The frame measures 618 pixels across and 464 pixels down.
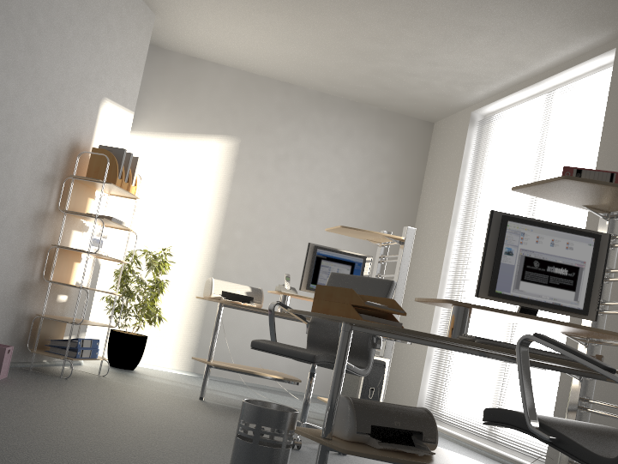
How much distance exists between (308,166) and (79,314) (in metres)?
2.77

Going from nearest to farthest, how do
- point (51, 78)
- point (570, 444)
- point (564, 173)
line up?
1. point (570, 444)
2. point (564, 173)
3. point (51, 78)

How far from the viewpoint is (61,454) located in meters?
2.87

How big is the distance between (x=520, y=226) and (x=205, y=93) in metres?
4.69

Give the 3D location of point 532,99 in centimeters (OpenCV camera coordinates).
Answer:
(182, -108, 637)

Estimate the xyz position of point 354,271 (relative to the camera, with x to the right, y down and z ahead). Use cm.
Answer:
(35, 31, 592)

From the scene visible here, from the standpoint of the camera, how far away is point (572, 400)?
11.5 ft

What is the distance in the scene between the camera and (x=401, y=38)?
5.97 metres

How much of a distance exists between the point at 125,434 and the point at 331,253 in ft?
8.85

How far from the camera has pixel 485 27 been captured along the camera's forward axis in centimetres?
552

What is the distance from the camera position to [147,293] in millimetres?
6503

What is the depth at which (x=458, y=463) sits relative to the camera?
2.87m

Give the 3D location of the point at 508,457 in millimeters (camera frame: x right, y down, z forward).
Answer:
(1403, 1587, 5371)

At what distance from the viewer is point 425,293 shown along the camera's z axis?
726 cm

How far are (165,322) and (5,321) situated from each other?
226 cm

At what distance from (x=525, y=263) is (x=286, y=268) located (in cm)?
438

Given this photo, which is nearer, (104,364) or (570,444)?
(570,444)

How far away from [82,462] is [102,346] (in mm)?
4240

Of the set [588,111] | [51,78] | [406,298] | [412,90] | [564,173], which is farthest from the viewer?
[406,298]

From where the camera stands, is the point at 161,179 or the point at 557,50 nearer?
the point at 557,50

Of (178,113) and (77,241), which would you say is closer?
(77,241)

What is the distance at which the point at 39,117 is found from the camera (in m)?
4.98

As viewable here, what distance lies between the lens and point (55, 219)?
5.37 m
